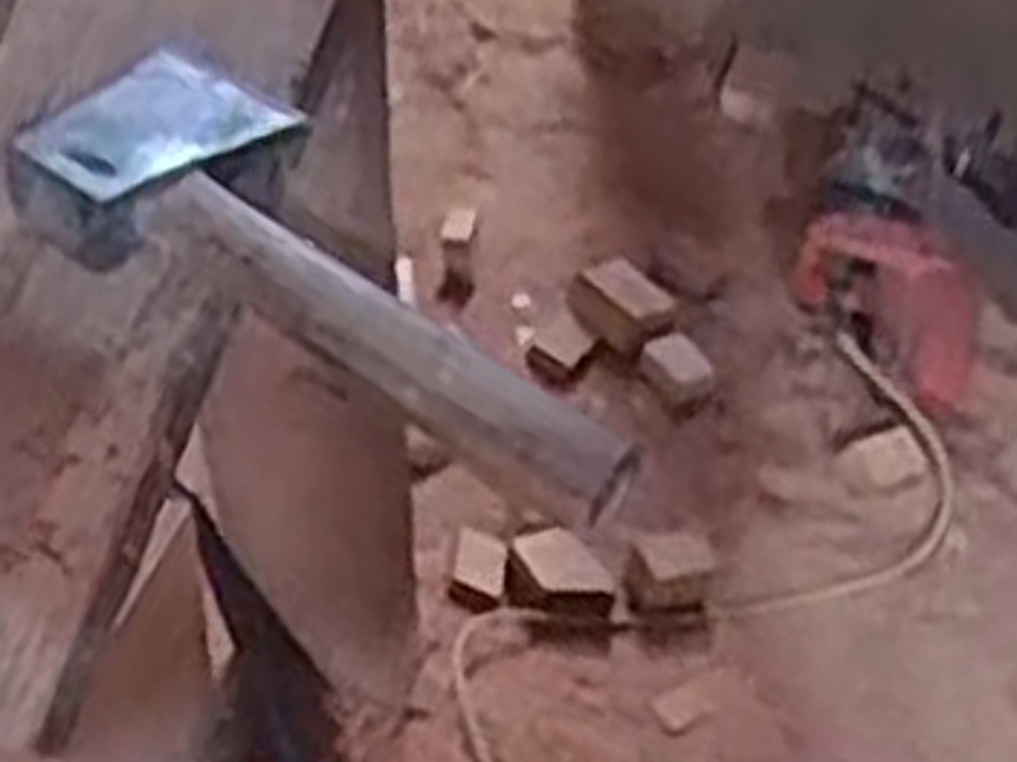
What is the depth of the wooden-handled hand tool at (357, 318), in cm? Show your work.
Opposite edges: (71, 100), (631, 477)
True size across the view ≈ 24.4 cm
Size in pixels = sqrt((631 - 71)^2 + (477 - 100)^2) = 675 px
Focal length ≈ 2020 px
Distance = focal length * true size / size in pixels = 2020 * 24.4 / 675 = 73.0 cm
